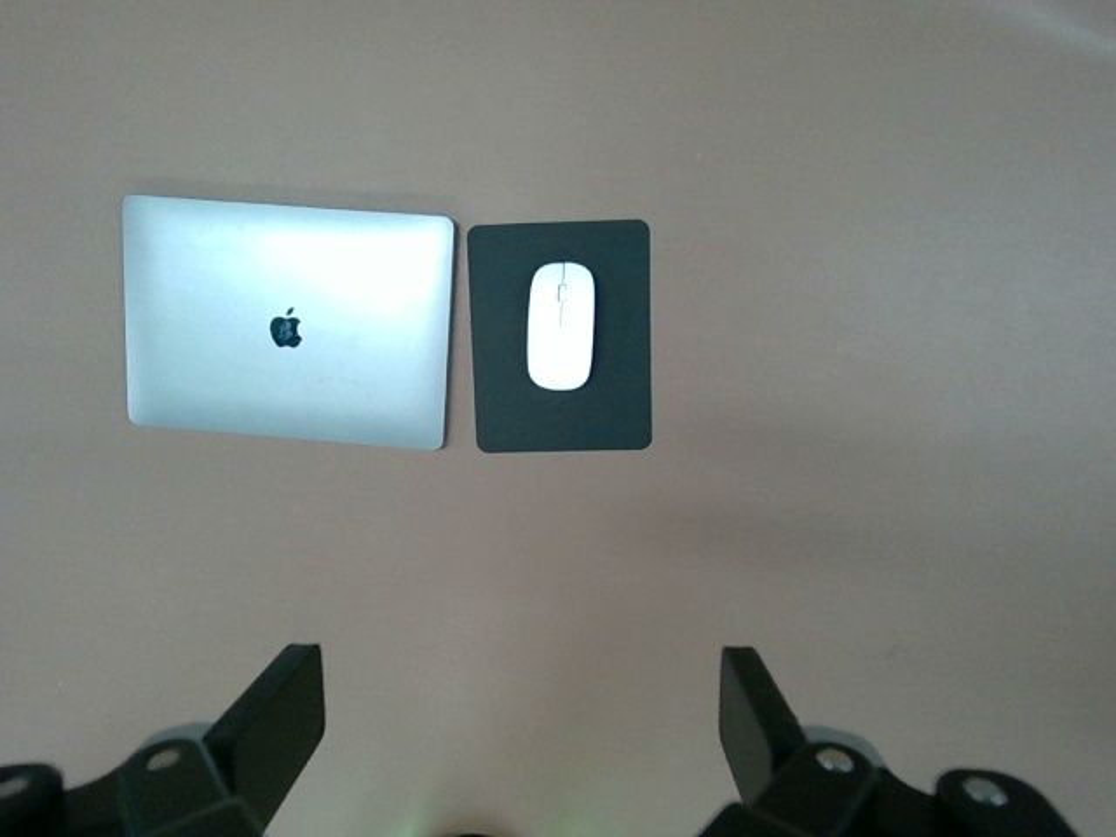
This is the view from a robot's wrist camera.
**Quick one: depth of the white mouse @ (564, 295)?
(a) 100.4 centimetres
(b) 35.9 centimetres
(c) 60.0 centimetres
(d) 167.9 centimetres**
c

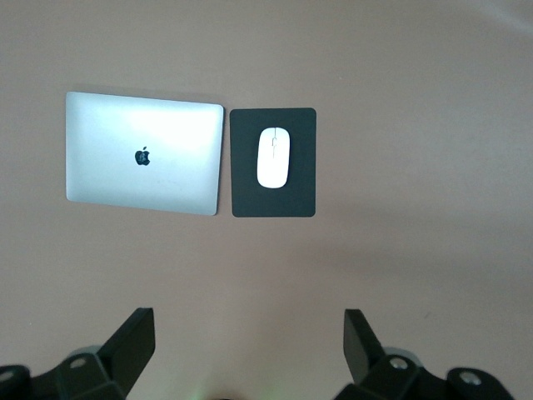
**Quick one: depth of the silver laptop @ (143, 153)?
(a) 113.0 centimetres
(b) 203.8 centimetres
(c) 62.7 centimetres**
c

